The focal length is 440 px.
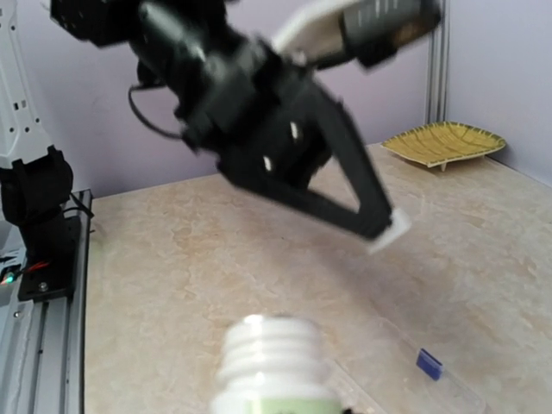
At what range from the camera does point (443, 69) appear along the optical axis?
0.888 m

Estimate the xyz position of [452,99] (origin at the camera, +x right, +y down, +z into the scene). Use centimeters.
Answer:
(39.1, -23.3, 89.7)

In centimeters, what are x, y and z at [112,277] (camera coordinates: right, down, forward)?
(-19.5, 8.6, 51.9)

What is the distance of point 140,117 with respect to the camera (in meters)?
0.737

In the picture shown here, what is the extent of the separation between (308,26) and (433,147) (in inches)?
25.23

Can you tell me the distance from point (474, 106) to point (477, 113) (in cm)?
1.5

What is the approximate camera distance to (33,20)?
60.6 cm

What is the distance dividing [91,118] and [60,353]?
436mm

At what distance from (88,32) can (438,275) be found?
0.421 metres

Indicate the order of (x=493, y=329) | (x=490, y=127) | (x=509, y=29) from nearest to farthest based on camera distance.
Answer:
(x=493, y=329) → (x=509, y=29) → (x=490, y=127)

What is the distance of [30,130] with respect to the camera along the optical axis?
0.464 meters

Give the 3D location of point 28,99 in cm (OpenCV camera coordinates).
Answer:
(-27.8, -12.3, 45.9)

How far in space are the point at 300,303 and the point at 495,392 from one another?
8.24 inches

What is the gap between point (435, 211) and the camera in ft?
1.985

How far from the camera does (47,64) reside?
64.4 centimetres

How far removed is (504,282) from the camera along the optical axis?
1.487 feet

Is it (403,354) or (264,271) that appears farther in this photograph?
(264,271)

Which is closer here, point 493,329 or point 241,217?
point 493,329

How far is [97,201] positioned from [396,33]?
62.3 centimetres

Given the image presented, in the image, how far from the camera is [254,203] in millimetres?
666

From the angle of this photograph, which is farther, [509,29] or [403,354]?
[509,29]

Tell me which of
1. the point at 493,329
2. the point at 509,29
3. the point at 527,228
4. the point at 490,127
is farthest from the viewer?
the point at 490,127

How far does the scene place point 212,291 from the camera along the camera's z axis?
0.484 metres
